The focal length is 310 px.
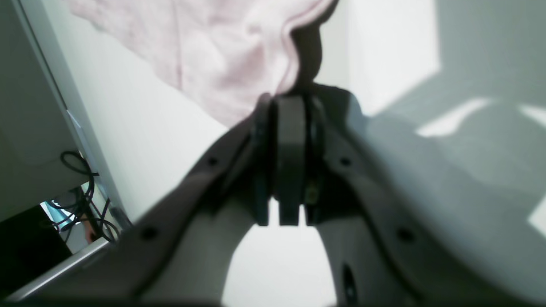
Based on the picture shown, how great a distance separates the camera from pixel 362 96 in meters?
0.100

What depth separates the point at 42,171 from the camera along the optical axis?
66.1 centimetres

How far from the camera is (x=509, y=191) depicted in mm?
82

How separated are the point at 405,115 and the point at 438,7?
1.25 inches

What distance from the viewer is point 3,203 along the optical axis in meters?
0.647

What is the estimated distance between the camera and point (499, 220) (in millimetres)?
88

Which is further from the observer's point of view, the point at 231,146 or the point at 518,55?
the point at 231,146

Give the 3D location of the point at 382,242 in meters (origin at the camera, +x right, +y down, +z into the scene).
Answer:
(0.022, 0.018, 0.063)

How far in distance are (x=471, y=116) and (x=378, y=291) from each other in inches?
2.03

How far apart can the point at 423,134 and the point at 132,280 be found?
0.273 ft

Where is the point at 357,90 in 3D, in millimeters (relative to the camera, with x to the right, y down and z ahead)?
(28, -21, 101)

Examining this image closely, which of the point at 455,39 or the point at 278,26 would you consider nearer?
the point at 455,39

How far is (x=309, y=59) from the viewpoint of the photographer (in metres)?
0.106

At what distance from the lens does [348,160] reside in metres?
0.086

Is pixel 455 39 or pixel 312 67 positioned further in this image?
pixel 312 67

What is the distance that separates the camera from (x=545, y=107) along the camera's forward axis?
68 millimetres

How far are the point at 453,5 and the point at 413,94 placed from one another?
2.5 centimetres

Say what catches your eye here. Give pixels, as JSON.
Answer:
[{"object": "pink cloth", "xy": [211, 14]}]
